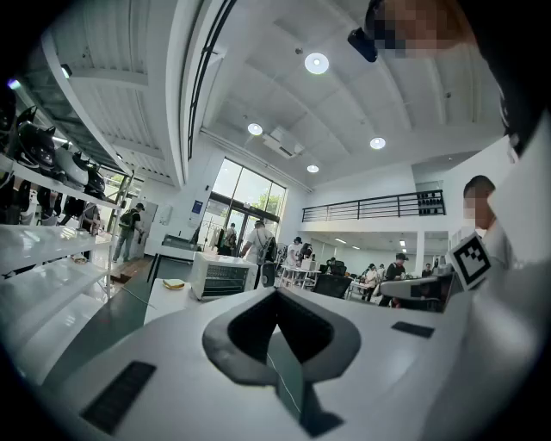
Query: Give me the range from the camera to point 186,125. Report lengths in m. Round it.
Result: Maybe 1.66 m.
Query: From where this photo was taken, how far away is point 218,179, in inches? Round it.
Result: Estimated at 191 in.
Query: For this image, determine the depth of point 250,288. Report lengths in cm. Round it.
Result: 95 cm from the camera.
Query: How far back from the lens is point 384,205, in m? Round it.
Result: Approximately 3.87 m.
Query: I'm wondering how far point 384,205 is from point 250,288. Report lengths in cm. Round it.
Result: Best guess: 523 cm.
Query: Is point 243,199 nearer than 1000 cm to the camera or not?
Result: yes
